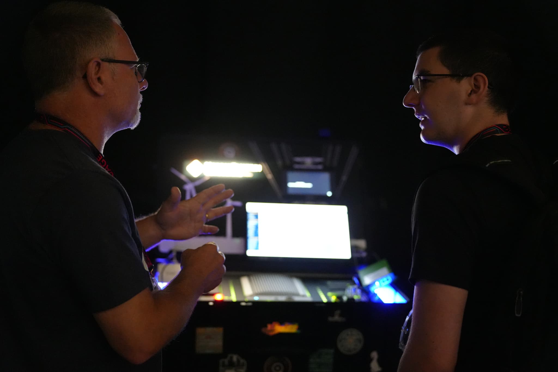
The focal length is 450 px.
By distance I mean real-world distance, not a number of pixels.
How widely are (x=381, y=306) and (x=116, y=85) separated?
136 cm

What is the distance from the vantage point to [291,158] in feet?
8.08

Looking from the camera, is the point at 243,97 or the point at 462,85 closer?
the point at 462,85

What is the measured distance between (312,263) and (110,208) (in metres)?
1.46

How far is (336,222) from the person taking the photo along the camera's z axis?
2.31 metres

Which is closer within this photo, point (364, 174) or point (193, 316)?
point (193, 316)

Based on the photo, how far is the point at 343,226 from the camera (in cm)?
232

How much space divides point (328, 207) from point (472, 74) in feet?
3.93

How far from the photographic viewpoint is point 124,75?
120 cm

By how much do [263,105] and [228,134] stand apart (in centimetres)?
37

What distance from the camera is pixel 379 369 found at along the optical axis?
1.97 metres

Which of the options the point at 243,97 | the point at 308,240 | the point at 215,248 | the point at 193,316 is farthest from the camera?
the point at 243,97

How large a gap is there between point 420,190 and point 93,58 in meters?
0.86

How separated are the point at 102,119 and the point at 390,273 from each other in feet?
4.69

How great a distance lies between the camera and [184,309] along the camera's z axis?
1.03m

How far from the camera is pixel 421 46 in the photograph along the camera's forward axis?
4.64ft

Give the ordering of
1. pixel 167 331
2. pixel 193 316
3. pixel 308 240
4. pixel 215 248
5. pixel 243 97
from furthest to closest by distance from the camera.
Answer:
pixel 243 97 → pixel 308 240 → pixel 193 316 → pixel 215 248 → pixel 167 331

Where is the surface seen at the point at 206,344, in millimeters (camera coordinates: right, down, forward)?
(-302, 657, 1879)

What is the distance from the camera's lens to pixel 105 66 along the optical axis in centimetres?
115

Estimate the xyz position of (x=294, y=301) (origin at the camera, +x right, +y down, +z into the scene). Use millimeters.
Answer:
(64, 477, 1877)

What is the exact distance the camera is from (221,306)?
1842 mm

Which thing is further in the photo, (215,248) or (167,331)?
(215,248)

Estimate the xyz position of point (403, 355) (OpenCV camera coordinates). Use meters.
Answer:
(0.28, 0.38, 1.03)
